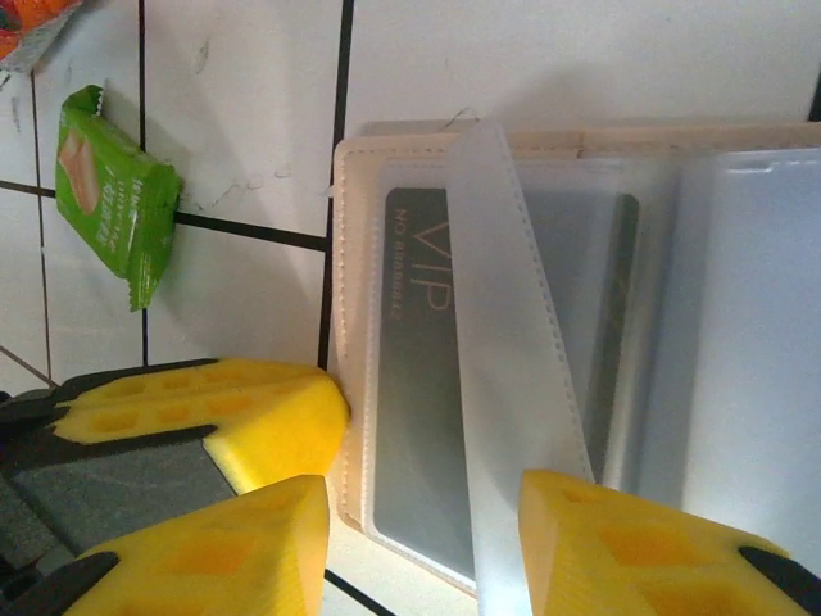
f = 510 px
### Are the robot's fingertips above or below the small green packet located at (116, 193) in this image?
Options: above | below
below

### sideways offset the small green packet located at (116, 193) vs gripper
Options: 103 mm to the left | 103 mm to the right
103 mm to the left

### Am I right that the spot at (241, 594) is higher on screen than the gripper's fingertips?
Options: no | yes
no

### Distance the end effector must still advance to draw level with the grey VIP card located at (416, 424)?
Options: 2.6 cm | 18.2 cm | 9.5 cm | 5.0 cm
2.6 cm

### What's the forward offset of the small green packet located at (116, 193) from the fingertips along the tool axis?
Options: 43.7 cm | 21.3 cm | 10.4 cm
10.4 cm

